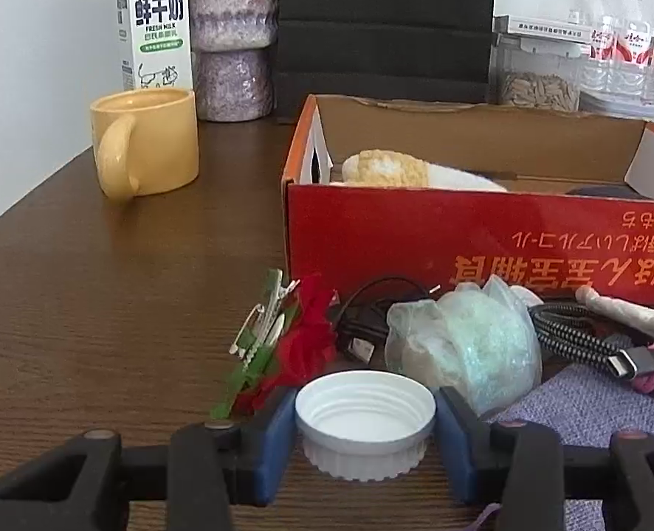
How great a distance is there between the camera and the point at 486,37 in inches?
23.42

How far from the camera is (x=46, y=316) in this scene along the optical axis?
293mm

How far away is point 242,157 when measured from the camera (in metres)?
0.547

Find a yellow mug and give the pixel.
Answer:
(146,141)

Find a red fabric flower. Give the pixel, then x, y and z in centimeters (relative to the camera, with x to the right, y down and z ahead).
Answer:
(301,348), at (-1.0, 3.2, 21.1)

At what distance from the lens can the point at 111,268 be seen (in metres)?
0.345

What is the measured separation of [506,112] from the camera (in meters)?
0.464

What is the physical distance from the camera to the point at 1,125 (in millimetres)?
801

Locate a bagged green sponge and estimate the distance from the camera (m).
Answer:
(467,344), 0.195 m

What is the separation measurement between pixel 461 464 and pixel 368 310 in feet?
0.573

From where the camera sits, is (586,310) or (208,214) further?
(208,214)

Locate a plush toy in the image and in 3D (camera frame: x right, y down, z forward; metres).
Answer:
(401,171), at (0.046, -0.058, 0.337)

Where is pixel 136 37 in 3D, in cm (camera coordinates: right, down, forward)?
(-21.8, -25.4, 55.8)

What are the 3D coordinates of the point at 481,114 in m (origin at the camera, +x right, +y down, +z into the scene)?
(0.137, -0.135, 0.467)

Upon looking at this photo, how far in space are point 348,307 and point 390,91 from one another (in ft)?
1.414

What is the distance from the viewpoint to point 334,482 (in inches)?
7.79

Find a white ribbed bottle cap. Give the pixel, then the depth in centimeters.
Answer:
(365, 422), 12.6 centimeters

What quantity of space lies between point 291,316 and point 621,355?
0.126 m

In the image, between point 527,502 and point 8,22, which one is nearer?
point 527,502

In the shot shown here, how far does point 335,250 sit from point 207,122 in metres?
0.453

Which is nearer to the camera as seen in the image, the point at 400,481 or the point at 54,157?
the point at 400,481

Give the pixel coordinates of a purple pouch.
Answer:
(615,422)

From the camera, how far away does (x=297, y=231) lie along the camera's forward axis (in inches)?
10.98
